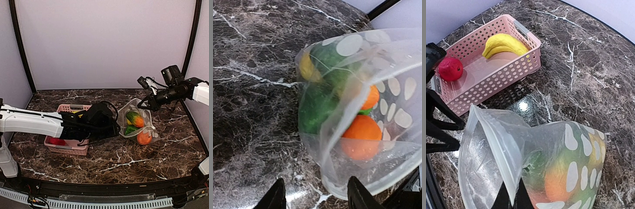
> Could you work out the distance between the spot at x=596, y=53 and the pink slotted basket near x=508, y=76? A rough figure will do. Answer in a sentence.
The distance separating the spot at x=596, y=53 and the pink slotted basket near x=508, y=76 is roughly 259 mm.
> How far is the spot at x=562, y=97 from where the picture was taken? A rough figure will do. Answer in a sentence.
From the viewpoint of this photo, the spot at x=562, y=97 is 350 mm away.
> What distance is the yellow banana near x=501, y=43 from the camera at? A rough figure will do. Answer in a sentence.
Looking through the camera, the yellow banana near x=501, y=43 is about 391 mm away.
